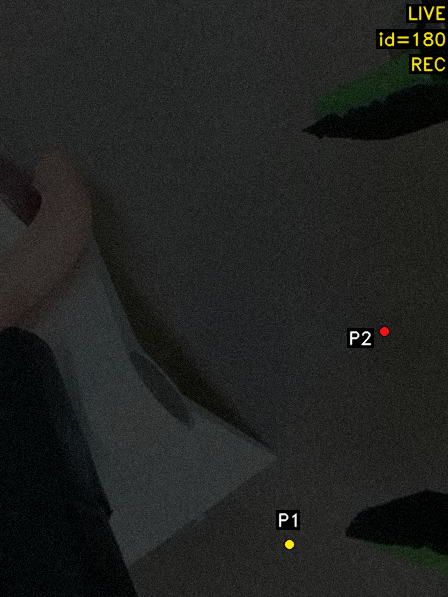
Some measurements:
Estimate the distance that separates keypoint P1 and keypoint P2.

Approximately 3.6 inches.

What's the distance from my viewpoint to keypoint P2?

Approximately 9.4 inches.

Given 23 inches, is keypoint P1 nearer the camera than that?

Yes.

